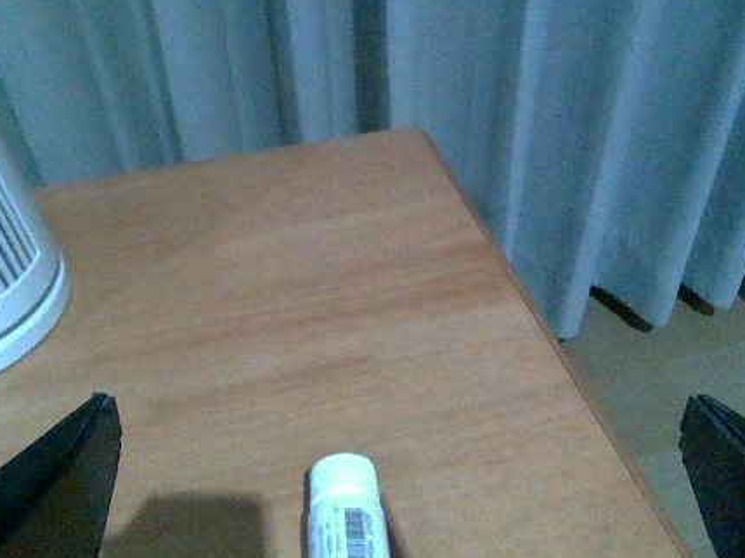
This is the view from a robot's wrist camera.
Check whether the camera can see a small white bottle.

Yes

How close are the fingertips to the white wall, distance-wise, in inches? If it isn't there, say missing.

missing

